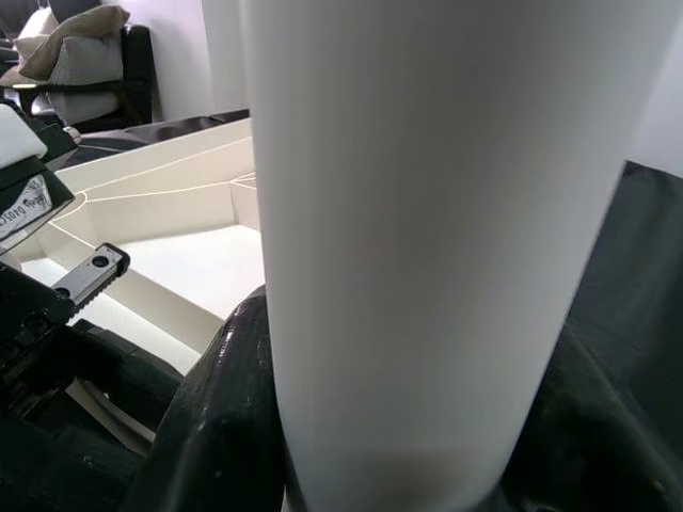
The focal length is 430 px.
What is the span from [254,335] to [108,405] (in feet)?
0.44

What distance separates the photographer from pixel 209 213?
317mm

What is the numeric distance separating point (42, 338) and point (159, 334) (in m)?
0.08

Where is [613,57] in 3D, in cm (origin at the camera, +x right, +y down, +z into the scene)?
(2.7, -1.9, 4.2)

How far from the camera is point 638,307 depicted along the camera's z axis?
0.965 feet

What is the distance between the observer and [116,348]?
0.546ft

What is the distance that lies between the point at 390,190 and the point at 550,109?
18 millimetres

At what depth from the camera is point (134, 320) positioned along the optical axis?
228mm

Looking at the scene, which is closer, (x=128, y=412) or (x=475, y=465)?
(x=475, y=465)

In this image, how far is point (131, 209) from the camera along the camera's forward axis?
296 mm

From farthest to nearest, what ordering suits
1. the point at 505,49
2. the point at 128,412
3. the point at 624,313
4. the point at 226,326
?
the point at 624,313
the point at 128,412
the point at 226,326
the point at 505,49

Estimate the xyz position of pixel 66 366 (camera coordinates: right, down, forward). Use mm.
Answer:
(-101, 43, 159)

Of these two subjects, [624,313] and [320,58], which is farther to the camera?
[624,313]

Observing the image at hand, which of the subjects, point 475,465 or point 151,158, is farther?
point 151,158

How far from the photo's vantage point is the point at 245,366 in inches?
2.36

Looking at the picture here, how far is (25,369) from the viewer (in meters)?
0.14

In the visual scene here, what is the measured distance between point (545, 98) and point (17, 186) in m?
0.12

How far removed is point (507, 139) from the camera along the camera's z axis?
4.4 centimetres

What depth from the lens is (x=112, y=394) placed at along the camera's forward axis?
0.16 metres

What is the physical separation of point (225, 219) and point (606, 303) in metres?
0.28

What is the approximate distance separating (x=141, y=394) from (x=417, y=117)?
0.513ft

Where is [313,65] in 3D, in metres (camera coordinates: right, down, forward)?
(-0.003, -0.019, 0.046)

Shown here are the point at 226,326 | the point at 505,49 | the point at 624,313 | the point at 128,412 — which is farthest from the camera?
the point at 624,313
